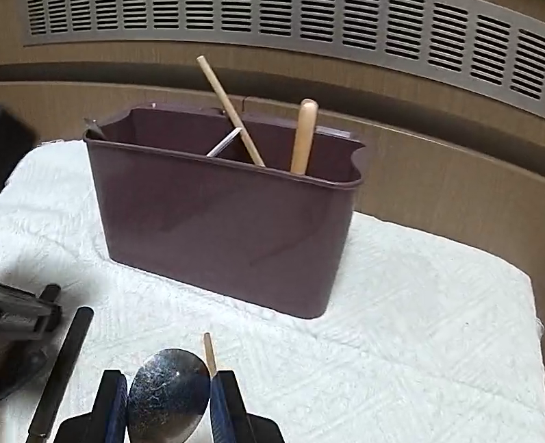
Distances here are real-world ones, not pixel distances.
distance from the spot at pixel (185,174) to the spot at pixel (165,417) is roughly 170 millimetres
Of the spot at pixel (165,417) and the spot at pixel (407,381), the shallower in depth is the spot at pixel (165,417).
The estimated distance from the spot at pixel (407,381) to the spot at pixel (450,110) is 225 millimetres.
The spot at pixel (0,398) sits 194 millimetres from the camera.
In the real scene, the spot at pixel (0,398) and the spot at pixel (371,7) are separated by 397 millimetres, point to point.
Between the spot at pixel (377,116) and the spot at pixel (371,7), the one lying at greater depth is the spot at pixel (377,116).
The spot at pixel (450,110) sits 337 millimetres from the camera.
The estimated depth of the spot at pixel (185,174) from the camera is 254 millimetres.
